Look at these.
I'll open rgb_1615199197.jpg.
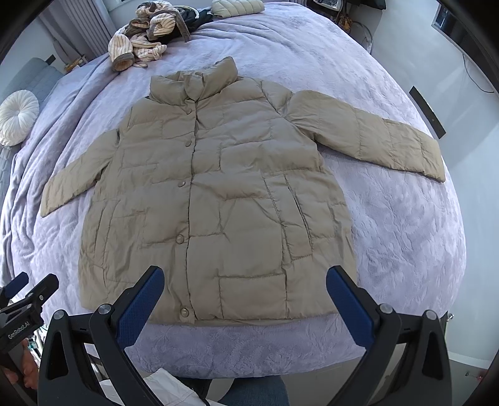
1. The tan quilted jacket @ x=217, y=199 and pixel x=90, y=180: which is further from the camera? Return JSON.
{"answer": "pixel x=90, y=180"}
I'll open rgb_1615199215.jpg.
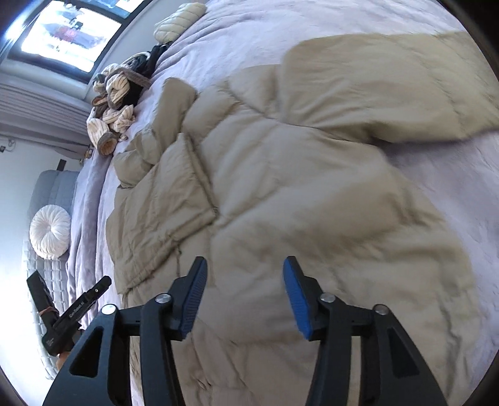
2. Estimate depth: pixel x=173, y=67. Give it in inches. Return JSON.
{"answer_in": 18.2}
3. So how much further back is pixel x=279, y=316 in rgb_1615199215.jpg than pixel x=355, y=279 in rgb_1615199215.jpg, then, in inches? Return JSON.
{"answer_in": 0.9}
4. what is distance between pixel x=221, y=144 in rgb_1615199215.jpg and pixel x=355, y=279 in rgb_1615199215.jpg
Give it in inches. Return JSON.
{"answer_in": 7.7}
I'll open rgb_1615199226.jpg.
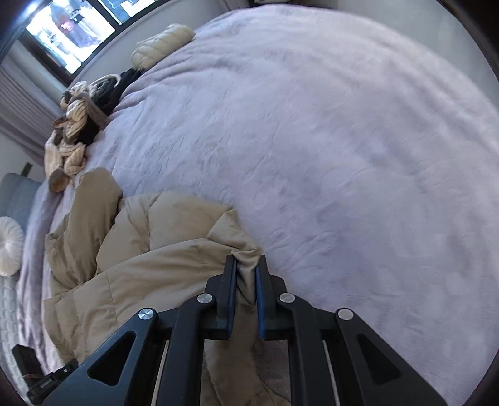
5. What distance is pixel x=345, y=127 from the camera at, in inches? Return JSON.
{"answer_in": 5.9}
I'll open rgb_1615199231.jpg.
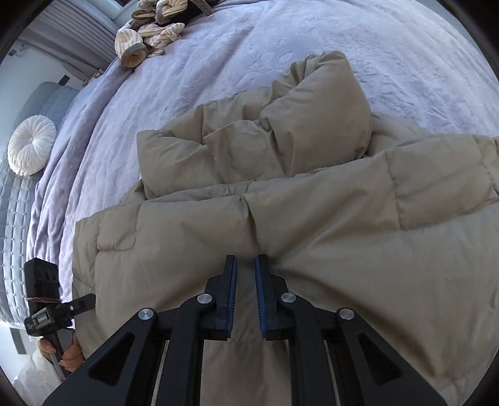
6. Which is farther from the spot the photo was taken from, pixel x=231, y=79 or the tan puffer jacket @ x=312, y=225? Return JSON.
{"answer": "pixel x=231, y=79"}
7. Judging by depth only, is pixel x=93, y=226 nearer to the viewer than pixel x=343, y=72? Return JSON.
{"answer": false}
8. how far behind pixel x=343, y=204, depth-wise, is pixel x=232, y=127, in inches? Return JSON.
{"answer_in": 2.0}
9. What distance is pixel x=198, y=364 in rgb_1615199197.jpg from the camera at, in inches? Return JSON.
{"answer_in": 9.9}
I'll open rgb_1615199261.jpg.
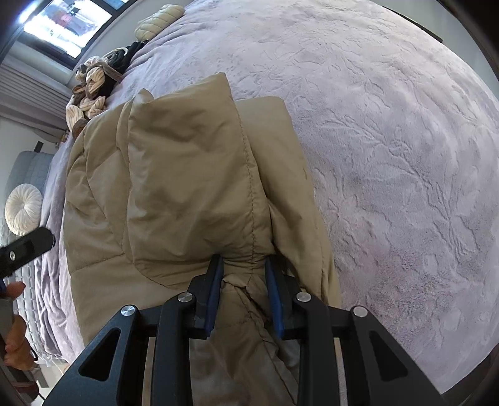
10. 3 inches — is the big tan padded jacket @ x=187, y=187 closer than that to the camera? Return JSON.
{"answer": false}
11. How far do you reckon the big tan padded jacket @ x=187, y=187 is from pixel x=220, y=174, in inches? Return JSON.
{"answer_in": 0.8}
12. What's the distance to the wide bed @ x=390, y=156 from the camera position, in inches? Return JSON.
{"answer_in": 5.0}
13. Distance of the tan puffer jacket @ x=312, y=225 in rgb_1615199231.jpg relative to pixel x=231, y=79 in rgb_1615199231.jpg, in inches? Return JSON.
{"answer_in": 9.6}
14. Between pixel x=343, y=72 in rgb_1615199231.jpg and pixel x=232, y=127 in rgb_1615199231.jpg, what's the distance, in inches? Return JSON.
{"answer_in": 4.4}
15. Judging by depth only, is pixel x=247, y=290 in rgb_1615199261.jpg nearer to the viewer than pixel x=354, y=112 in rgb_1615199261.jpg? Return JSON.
{"answer": true}
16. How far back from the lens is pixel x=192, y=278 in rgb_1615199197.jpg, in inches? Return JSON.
{"answer_in": 10.9}
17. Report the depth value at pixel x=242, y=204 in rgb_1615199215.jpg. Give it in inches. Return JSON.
{"answer_in": 7.1}
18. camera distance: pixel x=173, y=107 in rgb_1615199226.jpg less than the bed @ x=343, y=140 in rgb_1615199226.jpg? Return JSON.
{"answer": false}
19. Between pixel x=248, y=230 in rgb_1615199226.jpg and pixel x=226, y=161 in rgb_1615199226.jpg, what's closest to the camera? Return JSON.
{"answer": "pixel x=248, y=230 in rgb_1615199226.jpg"}
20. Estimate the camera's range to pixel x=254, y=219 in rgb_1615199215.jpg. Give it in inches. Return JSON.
{"answer_in": 6.6}
